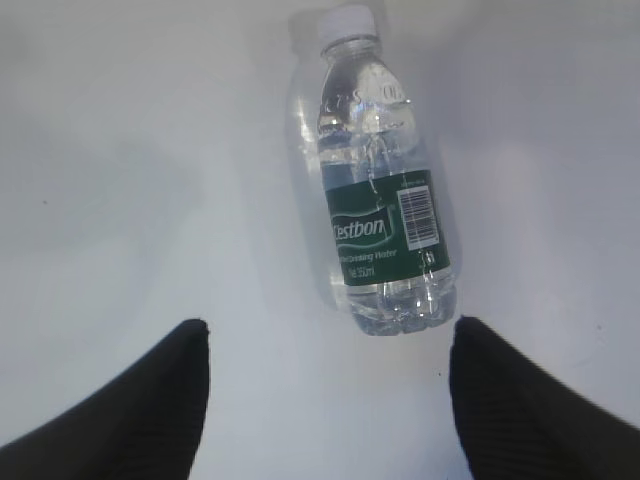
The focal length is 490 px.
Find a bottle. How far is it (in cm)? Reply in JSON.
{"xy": [372, 152], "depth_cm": 26.5}
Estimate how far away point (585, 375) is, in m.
0.316
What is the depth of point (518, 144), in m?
0.312
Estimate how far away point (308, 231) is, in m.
0.314
